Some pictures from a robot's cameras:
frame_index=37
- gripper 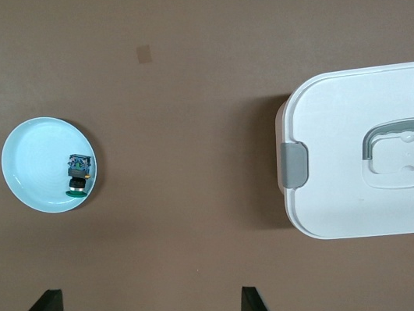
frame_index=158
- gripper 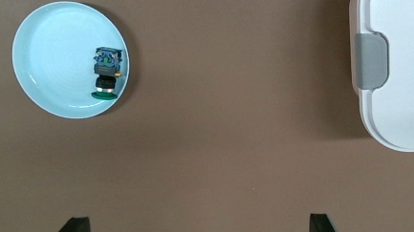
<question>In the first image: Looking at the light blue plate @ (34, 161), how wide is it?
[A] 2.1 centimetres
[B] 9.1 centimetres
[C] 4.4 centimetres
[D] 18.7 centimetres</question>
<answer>[D] 18.7 centimetres</answer>
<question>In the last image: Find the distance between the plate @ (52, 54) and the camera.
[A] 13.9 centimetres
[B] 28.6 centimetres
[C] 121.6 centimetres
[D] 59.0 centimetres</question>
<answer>[D] 59.0 centimetres</answer>
